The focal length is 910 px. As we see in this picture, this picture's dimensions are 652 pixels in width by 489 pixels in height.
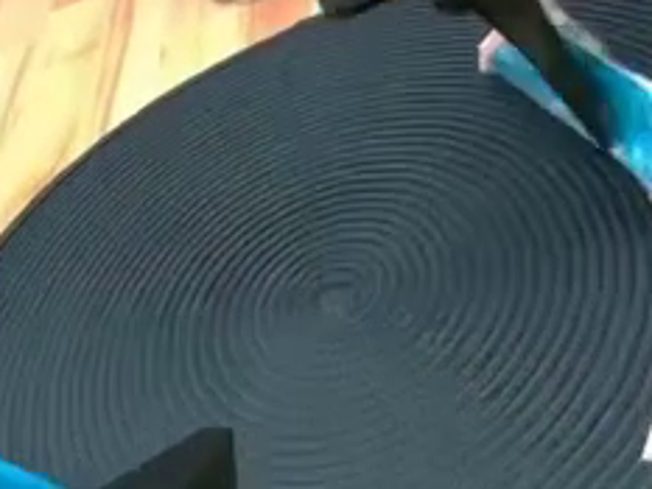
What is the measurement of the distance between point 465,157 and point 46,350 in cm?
18.3

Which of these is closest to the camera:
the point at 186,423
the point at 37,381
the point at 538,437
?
the point at 538,437

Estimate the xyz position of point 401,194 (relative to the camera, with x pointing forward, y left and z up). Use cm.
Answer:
(35.4, -3.0, 1.9)

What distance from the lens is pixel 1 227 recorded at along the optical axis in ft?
1.449

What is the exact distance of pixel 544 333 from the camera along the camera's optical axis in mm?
285

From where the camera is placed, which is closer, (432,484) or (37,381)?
(432,484)

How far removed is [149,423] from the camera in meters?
0.319

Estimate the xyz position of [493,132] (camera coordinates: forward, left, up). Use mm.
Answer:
(360, -67, 44)

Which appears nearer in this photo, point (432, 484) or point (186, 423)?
point (432, 484)

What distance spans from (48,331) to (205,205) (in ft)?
0.273

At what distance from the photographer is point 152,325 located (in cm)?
35.4

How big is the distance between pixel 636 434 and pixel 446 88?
0.188m

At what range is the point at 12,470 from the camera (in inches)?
12.15

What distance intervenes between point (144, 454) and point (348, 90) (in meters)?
0.189

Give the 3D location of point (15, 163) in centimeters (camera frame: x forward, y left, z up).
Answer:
(47.9, 16.0, 4.1)

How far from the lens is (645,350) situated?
26.7 cm

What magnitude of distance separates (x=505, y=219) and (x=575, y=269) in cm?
3.7

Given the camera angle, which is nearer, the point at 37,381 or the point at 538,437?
the point at 538,437

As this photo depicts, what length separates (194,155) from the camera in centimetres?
42.5

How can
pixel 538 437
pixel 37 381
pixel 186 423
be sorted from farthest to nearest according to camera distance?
pixel 37 381 > pixel 186 423 > pixel 538 437

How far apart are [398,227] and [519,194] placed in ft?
0.151

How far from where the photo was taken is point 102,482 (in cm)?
30.8

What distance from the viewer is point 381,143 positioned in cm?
38.0
